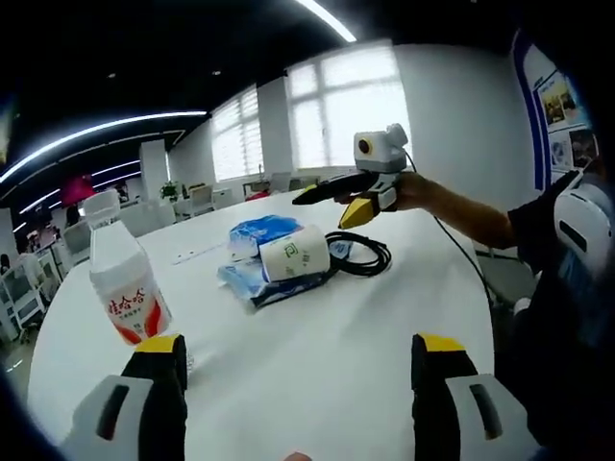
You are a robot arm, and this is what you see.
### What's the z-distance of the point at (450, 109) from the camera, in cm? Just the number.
135.2

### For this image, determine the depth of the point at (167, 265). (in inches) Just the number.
15.6

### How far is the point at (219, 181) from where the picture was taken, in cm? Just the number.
423.6

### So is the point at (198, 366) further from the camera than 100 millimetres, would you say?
Yep

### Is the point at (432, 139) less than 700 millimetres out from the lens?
Nope

